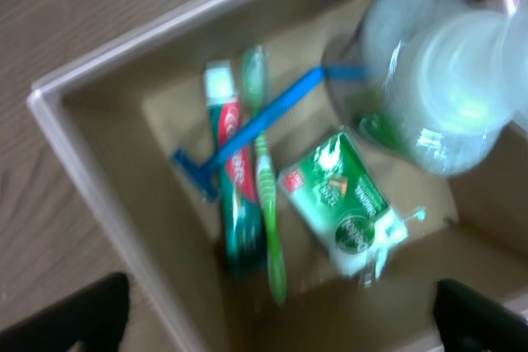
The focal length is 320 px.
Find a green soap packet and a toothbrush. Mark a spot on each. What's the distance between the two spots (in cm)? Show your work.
Green soap packet: at (354, 220), depth ≈ 21.4 cm
Toothbrush: at (254, 64), depth ≈ 20.7 cm
Difference in the image plane ≈ 12.2 cm
Depth difference = 21.4 - 20.7 = 0.7 cm
Straight-line distance = sqrt(difference in the image plane^2 + depth difference^2) = sqrt(12.2^2 + 0.7^2) = 12.2 cm
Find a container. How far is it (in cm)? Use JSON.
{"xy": [119, 106], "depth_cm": 18.7}
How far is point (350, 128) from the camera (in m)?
0.228
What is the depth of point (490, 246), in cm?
20.5
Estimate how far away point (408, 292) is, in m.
0.200
